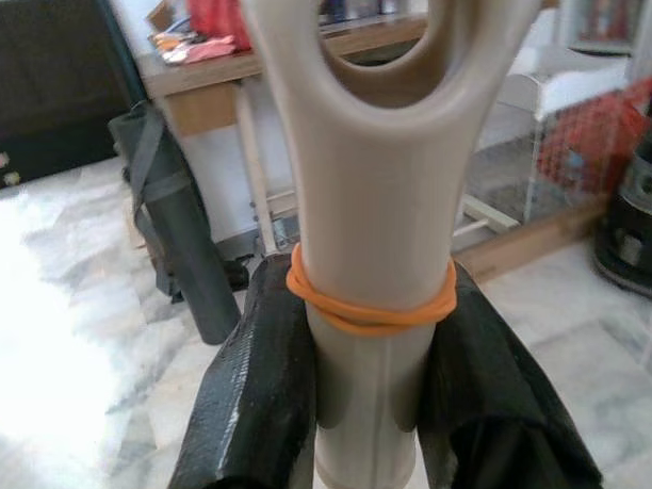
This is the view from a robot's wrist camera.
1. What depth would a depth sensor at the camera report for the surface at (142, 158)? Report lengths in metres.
0.924
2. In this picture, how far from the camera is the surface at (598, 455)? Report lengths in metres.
0.809
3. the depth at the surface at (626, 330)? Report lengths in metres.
1.010
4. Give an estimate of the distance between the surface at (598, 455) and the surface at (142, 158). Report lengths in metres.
1.071
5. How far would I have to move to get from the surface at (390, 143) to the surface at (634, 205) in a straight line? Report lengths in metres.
1.203
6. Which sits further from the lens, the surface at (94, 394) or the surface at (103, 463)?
surface at (94, 394)
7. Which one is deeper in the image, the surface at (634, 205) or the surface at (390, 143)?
surface at (634, 205)
